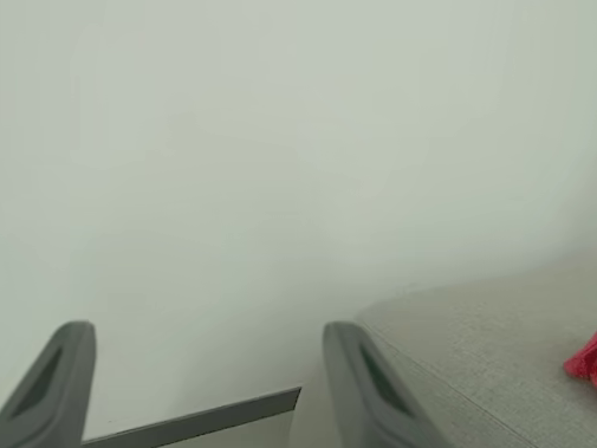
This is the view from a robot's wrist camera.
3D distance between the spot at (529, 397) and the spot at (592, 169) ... 87.3 cm
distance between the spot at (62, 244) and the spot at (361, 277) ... 50.2 cm
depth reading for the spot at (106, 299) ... 70.6 cm
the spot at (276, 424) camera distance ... 95.6 cm
